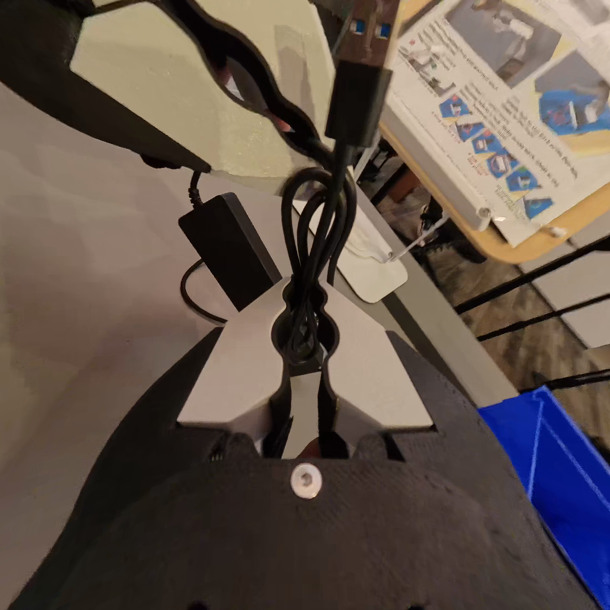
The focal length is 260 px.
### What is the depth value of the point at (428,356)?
approximately 40.6 cm

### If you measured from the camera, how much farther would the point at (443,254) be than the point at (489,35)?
approximately 235.8 cm

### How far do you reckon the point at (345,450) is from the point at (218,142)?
approximately 26.1 cm

